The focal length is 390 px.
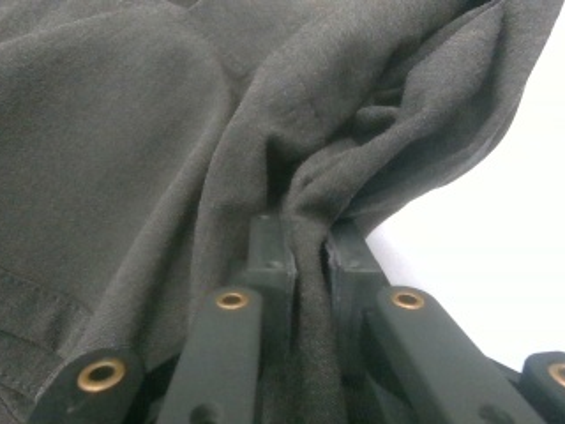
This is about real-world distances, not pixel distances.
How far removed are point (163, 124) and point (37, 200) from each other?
0.062 meters

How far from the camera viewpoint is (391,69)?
12.3 cm

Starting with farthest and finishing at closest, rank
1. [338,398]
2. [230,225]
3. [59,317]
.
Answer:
[59,317]
[230,225]
[338,398]

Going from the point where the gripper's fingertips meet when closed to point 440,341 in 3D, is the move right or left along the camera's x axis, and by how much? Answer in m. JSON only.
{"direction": "right", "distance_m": 0.021}

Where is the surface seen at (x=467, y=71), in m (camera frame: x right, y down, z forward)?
(0.045, -0.035, 0.097)

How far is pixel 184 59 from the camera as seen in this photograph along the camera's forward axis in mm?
171

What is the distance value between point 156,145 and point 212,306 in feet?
0.370

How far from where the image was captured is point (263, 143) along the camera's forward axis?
109mm

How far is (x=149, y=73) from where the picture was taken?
16.8 centimetres

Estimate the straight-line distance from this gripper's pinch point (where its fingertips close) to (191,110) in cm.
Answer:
8.6

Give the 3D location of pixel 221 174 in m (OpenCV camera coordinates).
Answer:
(-0.017, -0.011, 0.109)

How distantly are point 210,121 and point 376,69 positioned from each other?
2.90 inches

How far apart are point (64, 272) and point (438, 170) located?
146 millimetres

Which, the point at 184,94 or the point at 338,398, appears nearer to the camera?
the point at 338,398

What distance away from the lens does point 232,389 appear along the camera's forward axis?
0.167ft

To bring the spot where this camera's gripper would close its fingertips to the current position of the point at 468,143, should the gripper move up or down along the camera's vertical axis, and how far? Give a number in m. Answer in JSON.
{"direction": "up", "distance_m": 0.025}

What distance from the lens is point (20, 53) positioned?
160 mm

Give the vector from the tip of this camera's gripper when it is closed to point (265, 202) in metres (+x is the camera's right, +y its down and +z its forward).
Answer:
(-0.009, -0.009, 0.002)

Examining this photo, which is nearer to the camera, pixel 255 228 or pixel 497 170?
pixel 255 228

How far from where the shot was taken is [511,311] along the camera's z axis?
0.657 feet

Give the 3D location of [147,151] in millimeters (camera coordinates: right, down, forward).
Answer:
(-59, -26, 163)

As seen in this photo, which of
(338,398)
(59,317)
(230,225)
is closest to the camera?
(338,398)

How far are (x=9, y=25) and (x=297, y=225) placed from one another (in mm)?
195

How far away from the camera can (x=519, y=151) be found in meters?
0.244

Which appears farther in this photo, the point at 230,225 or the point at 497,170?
the point at 497,170

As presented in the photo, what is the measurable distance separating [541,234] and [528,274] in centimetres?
2.6

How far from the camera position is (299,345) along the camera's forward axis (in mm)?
84
